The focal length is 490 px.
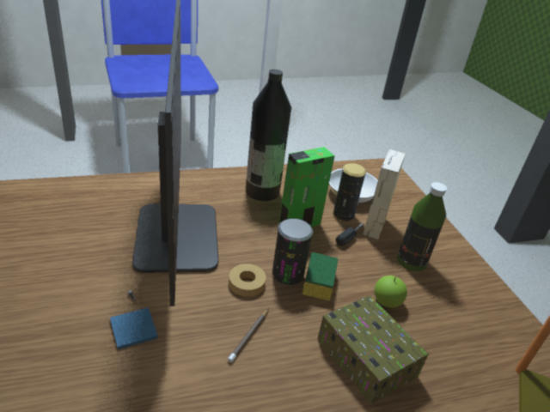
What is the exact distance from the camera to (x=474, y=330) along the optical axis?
0.926 m

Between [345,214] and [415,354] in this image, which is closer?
[415,354]

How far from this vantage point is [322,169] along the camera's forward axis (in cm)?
104.0

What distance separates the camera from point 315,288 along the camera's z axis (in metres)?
0.937

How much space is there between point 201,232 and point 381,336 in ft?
1.464

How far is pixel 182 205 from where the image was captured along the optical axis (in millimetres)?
1130

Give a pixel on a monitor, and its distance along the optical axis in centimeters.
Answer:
(192,216), 110.0 centimeters

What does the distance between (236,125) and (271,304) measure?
2013 mm

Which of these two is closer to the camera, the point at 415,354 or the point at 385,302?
the point at 415,354

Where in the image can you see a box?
(383, 193)

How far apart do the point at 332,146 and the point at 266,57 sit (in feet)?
2.558

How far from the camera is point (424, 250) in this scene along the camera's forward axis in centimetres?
101.1

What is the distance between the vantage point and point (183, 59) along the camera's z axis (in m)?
2.305

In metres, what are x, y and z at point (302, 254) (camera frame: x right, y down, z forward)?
(0.053, 0.092, 0.926)

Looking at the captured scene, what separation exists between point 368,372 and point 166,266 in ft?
1.426

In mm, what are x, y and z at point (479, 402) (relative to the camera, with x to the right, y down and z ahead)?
(335, 321, 801)

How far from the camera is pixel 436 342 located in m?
0.892

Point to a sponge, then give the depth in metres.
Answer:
[320,276], 0.942 metres

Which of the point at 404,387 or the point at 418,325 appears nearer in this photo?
the point at 404,387

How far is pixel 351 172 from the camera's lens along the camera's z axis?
108.7 centimetres
